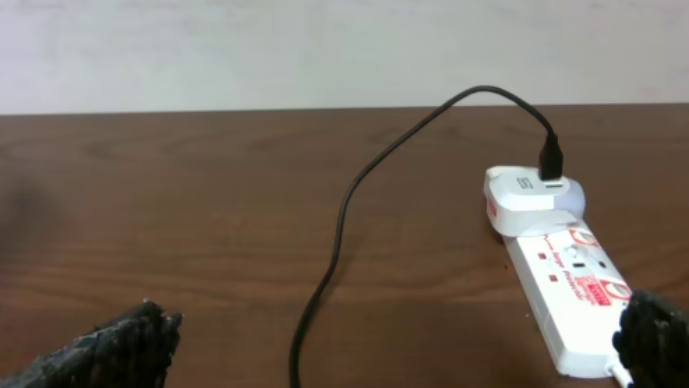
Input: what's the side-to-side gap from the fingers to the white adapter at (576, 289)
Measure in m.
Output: Right by 0.127m
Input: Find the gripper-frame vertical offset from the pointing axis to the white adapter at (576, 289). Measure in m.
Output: Down by 0.120m
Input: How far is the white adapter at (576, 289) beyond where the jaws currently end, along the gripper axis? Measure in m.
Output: 0.168m
